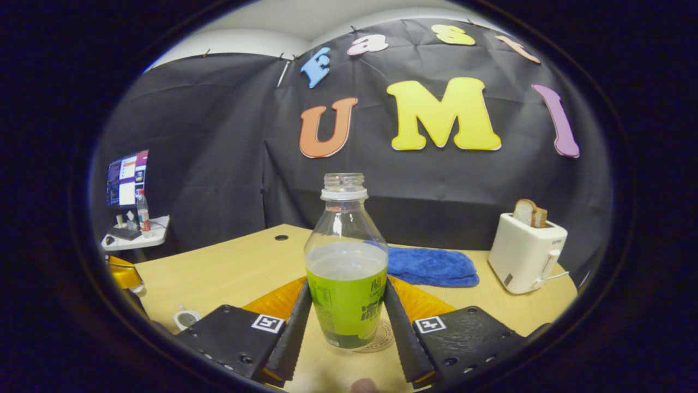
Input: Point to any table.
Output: (234, 267)
